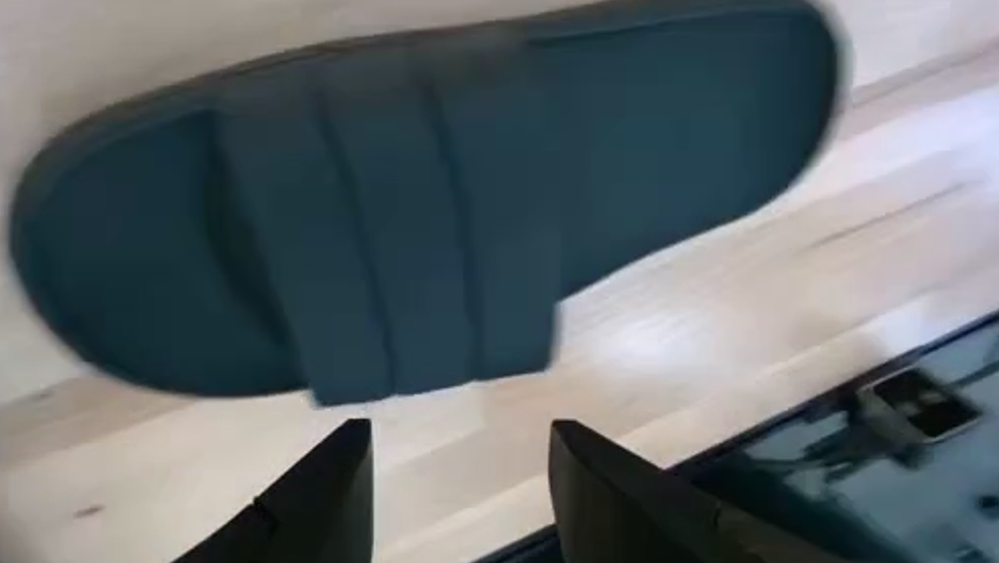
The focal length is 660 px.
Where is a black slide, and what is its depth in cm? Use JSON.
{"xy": [419, 212], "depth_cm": 15.9}
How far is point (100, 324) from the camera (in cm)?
18.3
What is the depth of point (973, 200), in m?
0.329
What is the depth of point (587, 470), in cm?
8.8
